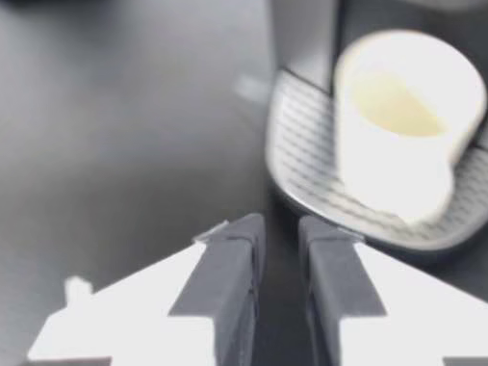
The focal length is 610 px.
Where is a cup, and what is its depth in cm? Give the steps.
Position in the image: (410, 94)
Edge pixels: (365, 205), (431, 36)
Span in the image = √((431 - 365)² + (205 - 36)²) = 181 px
Real span ≈ 11.1 cm
Depth = focal length × real span / span in the image = 610 × 11.1 / 181 = 37.4 cm
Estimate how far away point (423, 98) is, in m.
0.382
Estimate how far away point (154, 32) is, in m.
0.526
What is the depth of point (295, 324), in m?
0.401
